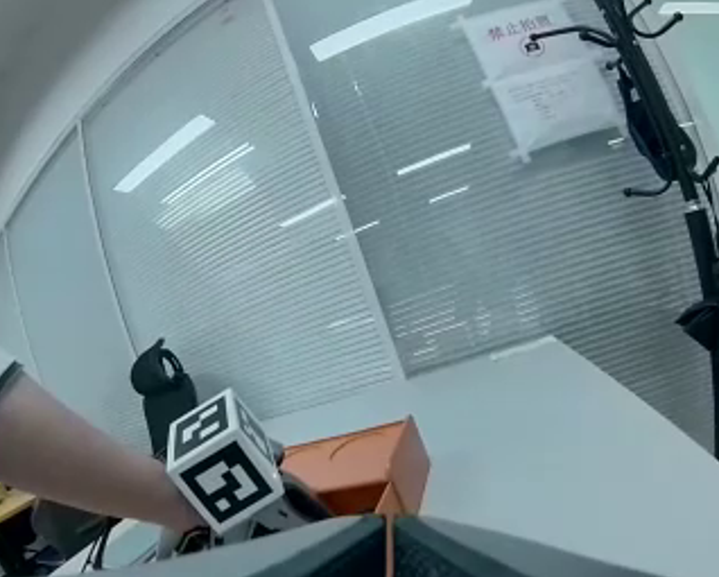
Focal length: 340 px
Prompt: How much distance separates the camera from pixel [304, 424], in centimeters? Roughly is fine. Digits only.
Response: 91

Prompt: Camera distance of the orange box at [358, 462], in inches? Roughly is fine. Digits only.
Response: 15

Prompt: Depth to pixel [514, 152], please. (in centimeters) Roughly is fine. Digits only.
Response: 89

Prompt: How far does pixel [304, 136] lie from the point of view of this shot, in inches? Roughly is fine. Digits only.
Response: 42

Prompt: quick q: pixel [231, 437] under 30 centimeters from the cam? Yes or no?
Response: Yes.

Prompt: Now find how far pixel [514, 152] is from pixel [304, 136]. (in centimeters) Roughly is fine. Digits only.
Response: 63

